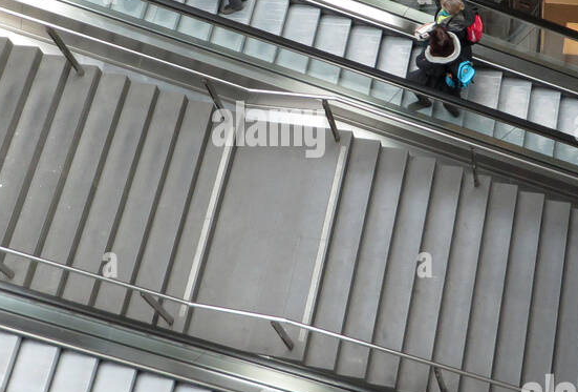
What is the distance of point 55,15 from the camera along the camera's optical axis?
10110mm

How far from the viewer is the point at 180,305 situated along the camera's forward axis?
953 cm

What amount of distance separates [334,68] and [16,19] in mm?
3236

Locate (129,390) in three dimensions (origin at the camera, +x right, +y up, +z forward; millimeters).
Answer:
(-1357, -1650, 8878)

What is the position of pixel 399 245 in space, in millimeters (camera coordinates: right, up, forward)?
(1091, -488, 10384)

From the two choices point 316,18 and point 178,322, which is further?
point 316,18

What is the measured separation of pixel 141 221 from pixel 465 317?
3.28 meters

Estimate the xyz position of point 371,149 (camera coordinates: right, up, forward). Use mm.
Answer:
(839, 469, 10598)

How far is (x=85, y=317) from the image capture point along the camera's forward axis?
8.85 m

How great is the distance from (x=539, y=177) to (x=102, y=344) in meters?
4.89

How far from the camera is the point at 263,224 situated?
10198 mm

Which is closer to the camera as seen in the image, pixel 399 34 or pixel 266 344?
pixel 266 344

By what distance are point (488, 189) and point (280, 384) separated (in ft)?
10.7

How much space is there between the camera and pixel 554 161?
35.4 ft

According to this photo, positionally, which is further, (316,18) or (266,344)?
(316,18)

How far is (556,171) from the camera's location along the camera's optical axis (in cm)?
1087

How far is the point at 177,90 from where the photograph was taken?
34.8 feet

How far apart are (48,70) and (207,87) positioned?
1.65 metres

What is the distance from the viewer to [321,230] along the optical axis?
402 inches

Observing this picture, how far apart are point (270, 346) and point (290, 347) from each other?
0.20 meters

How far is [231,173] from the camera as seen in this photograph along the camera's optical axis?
10.4m
